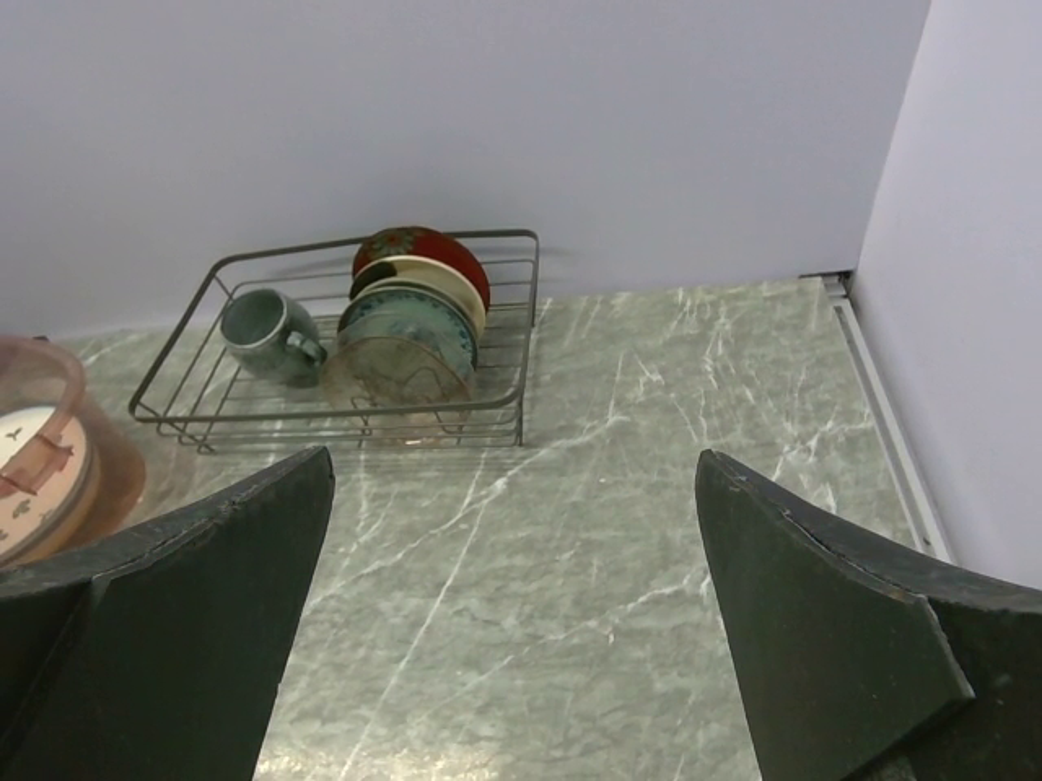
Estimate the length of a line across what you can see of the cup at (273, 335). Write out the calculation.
Real span ≈ 10.1 cm
Opposite edges: (260, 378), (287, 296)
Apparent span = √((287 - 260)² + (378 - 296)²) = 86 px
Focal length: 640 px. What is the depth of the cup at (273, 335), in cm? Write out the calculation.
Depth = focal length · real span / apparent span = 640 · 10.1 / 86 = 75.2 cm
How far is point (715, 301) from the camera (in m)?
0.758
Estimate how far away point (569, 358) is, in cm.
73.6
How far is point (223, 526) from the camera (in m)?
0.099
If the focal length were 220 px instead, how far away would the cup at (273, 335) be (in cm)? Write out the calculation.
Depth = focal length · real span / apparent span = 220 · 10.1 / 86 = 25.8 cm
